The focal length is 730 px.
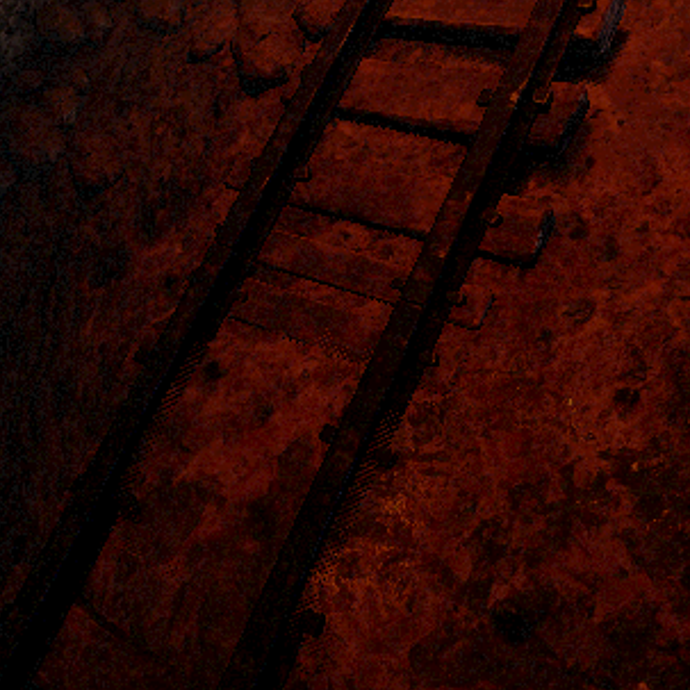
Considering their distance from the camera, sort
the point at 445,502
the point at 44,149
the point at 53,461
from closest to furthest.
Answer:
the point at 445,502, the point at 53,461, the point at 44,149

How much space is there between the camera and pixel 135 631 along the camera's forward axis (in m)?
2.13

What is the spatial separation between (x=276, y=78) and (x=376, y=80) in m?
0.43

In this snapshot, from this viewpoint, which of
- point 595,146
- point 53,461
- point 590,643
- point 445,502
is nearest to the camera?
point 590,643

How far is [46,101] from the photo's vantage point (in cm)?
342

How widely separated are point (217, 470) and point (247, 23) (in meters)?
1.70

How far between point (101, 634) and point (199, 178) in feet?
5.15

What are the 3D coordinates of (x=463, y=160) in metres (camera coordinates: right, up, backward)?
(0.36, 0.56, -2.13)

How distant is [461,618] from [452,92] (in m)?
1.60

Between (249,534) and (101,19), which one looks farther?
(101,19)

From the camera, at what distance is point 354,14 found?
8.34 feet

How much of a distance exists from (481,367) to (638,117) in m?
0.99

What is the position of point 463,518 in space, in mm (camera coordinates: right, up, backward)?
(298, -423, -1831)

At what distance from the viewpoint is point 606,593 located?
1.69 metres

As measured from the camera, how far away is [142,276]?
2676 mm

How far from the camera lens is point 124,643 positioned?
6.94 feet

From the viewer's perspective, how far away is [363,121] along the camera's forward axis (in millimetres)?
2530

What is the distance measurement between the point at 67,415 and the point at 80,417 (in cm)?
11

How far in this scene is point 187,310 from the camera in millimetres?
2342

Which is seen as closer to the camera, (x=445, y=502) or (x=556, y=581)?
(x=556, y=581)

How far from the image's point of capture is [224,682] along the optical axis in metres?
1.86

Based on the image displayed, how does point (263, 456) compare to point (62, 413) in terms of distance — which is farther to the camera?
point (62, 413)

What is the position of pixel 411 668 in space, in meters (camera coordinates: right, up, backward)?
(0.16, -0.76, -1.78)
